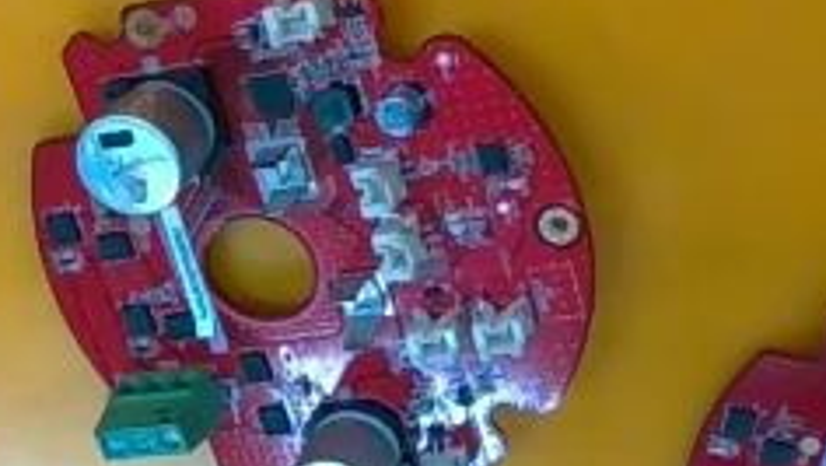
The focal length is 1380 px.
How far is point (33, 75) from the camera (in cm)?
21.7
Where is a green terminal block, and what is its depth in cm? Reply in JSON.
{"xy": [141, 418], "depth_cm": 22.3}
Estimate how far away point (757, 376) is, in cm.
24.0
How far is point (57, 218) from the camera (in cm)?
22.2
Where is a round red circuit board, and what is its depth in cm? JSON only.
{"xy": [467, 261], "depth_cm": 21.8}
